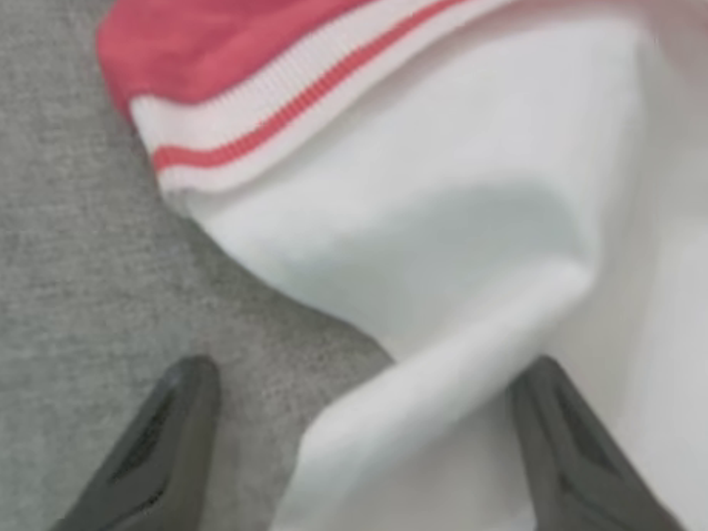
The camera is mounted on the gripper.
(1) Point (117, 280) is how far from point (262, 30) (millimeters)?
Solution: Measured point to point, point (262, 30) and point (117, 280) are 46 mm apart.
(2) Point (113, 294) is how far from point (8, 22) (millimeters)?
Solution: Measured point to point, point (8, 22) and point (113, 294) are 50 mm apart.
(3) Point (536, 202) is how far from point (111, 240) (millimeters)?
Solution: Measured point to point, point (111, 240) and point (536, 202) are 56 mm apart.
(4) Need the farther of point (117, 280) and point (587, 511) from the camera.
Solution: From the camera's viewpoint, the farther of point (117, 280) and point (587, 511) is point (117, 280).
